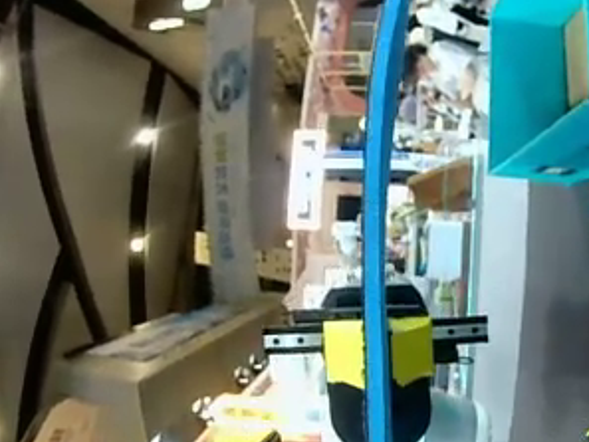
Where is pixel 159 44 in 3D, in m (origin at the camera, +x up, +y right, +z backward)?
(3.008, -2.514, -6.534)

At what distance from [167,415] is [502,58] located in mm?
5377

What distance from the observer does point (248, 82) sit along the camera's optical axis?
255.03 inches

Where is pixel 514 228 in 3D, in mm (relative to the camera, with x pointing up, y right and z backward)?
(-13, 701, -1211)

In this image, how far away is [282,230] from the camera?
7.00 m

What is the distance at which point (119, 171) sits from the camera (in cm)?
608.8

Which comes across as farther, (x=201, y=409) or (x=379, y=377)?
(x=201, y=409)

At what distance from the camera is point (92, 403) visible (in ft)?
15.00

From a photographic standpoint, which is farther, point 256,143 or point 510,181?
point 256,143

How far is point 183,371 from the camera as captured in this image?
5.29 meters

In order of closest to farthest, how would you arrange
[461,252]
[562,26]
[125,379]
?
[562,26]
[461,252]
[125,379]

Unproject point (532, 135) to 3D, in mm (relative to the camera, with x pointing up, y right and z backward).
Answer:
(148, 364, -577)

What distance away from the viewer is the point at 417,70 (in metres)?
2.47

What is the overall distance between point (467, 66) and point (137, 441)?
196.31 inches

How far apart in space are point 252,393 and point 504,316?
510.0cm

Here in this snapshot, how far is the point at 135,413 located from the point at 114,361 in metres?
0.89

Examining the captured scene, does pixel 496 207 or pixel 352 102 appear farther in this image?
pixel 352 102

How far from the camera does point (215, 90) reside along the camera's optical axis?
660.8 centimetres

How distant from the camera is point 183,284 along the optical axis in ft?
24.41

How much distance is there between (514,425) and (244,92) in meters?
6.43

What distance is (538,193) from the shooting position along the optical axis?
71.0 cm

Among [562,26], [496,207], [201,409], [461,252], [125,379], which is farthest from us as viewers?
[201,409]

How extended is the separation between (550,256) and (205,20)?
22.392 feet
